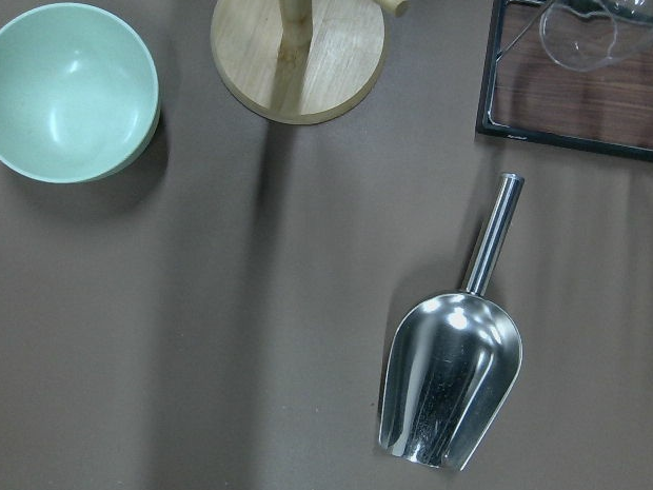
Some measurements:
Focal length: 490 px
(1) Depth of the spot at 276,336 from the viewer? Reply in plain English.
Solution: The spot at 276,336 appears at a camera distance of 40.0cm.
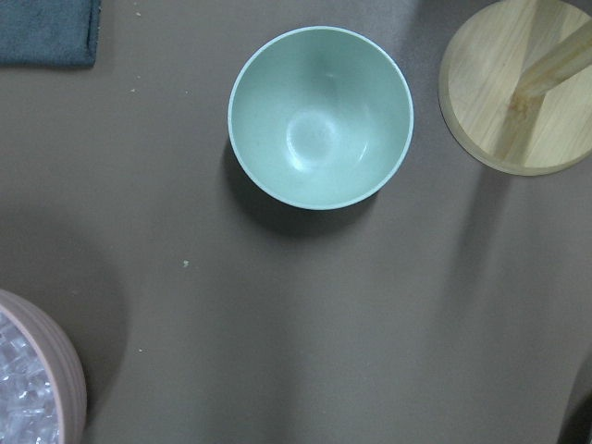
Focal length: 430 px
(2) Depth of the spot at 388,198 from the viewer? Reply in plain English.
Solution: The spot at 388,198 appears at a camera distance of 36.1cm.
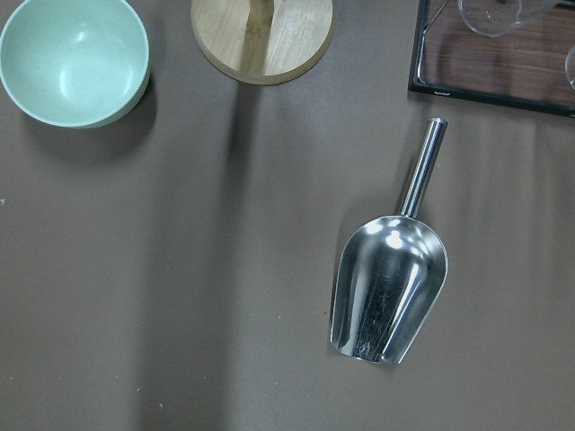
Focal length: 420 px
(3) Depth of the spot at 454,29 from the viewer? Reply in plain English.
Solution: The spot at 454,29 appears at a camera distance of 43.5cm.
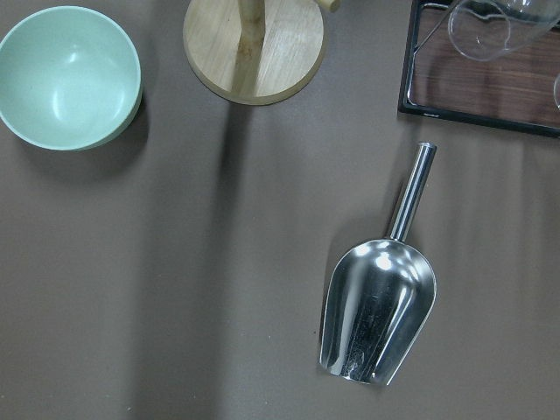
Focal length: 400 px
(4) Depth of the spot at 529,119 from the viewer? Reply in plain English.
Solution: The spot at 529,119 appears at a camera distance of 42.5cm.
